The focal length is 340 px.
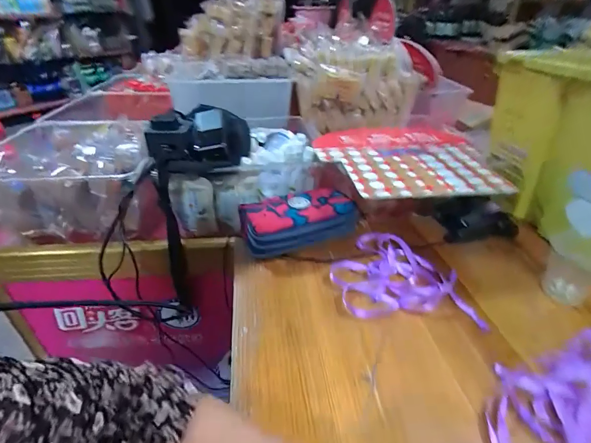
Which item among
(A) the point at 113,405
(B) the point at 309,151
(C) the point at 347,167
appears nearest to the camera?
(A) the point at 113,405

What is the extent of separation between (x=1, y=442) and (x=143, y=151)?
50.0 cm

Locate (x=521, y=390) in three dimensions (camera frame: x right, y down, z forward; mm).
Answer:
(218, 163, 325)

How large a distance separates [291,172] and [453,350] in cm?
37.1

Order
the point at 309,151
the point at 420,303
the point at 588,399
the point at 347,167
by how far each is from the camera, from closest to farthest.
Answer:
the point at 588,399, the point at 420,303, the point at 347,167, the point at 309,151

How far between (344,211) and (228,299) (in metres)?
0.263

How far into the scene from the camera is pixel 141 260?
583 mm

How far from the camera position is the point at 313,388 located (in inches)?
13.26

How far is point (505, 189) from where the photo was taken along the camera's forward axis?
472 mm

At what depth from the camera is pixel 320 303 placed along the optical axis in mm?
410

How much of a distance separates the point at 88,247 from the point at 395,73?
0.808 metres

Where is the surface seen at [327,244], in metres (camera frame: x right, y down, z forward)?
(0.048, 0.034, 0.506)

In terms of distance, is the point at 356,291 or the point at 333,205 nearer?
the point at 356,291

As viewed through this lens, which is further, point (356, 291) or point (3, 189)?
point (3, 189)

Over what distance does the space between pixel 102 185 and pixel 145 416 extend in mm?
424

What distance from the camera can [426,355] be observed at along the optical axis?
0.359 metres

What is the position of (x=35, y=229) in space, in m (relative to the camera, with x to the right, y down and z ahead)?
(-0.455, 0.014, 0.591)

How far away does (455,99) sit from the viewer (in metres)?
1.138

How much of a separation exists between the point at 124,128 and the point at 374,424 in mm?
699

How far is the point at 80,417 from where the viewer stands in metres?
0.231

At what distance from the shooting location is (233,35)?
0.950 metres

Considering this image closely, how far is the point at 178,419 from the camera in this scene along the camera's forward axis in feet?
0.813

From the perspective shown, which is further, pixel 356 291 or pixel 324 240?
pixel 324 240
